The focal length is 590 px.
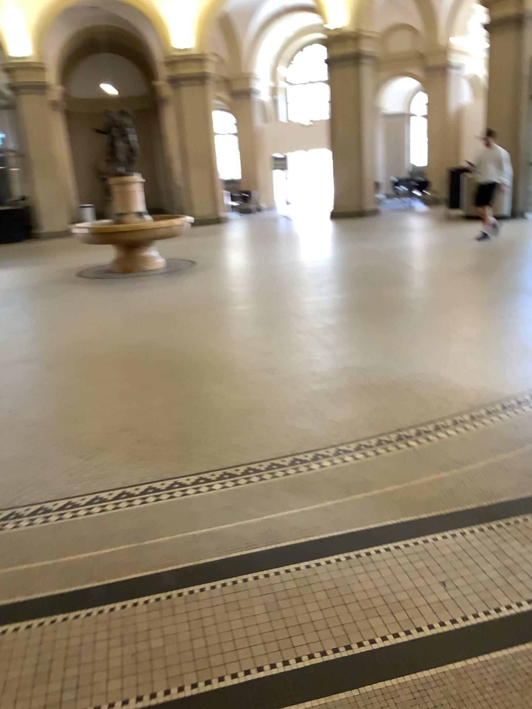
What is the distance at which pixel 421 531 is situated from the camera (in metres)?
2.39

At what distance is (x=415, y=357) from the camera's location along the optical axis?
4.44 metres

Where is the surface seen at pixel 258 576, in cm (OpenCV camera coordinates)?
(-3, 83, 220)

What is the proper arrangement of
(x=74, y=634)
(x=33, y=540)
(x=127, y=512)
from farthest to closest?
(x=127, y=512) > (x=33, y=540) > (x=74, y=634)

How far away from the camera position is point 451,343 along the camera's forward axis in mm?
4652

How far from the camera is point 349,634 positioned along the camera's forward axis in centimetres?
188

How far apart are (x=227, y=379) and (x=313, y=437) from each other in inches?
46.3

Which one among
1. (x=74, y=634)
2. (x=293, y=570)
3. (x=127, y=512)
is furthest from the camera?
(x=127, y=512)

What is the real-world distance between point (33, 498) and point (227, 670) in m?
1.50

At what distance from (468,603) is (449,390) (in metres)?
1.97

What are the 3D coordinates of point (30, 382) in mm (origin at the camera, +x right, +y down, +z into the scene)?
(-1800, 227, 4516)

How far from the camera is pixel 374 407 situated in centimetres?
364

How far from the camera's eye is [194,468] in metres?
3.06

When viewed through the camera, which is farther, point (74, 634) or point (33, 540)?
point (33, 540)

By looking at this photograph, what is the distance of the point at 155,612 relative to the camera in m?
2.06

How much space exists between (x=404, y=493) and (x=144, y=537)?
116 centimetres

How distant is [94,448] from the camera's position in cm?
338

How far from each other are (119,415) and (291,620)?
217cm

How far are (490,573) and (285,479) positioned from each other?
3.46 ft

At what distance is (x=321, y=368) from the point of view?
4387mm

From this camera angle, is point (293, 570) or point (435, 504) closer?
point (293, 570)

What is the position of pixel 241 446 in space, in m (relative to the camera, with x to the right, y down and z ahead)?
(-0.14, 0.52, 3.27)
